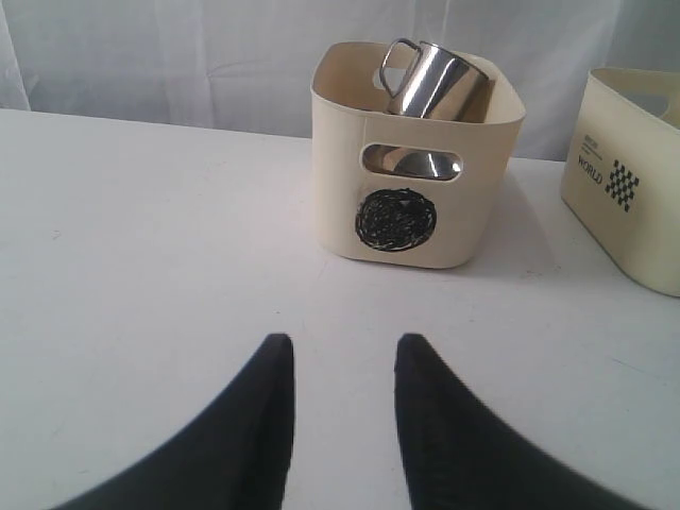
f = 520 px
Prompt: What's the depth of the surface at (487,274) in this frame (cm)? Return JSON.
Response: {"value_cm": 47.9}

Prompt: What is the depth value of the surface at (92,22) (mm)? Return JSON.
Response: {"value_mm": 711}

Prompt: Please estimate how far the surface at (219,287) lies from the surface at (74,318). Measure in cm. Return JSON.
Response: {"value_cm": 10.5}

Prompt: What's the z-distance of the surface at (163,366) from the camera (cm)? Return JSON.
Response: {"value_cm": 34.9}

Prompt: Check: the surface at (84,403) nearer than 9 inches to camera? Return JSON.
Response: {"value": false}

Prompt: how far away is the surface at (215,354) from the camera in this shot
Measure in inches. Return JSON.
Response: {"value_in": 14.2}

